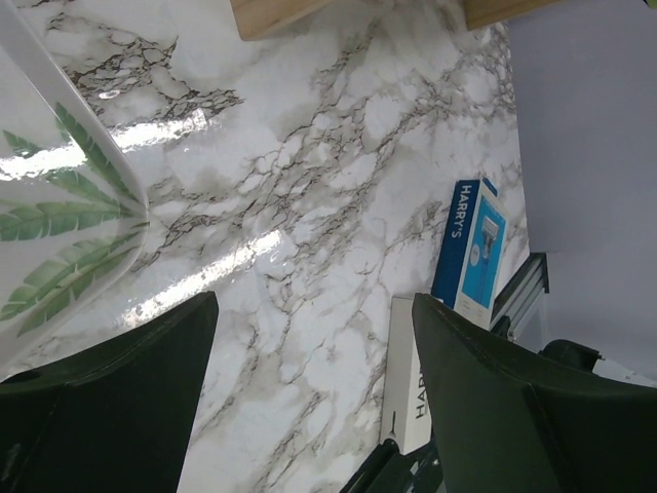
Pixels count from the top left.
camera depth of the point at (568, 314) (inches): 33.1
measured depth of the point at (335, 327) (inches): 15.1
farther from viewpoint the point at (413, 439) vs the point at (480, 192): point at (480, 192)
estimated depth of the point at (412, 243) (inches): 18.5
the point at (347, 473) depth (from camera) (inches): 16.1
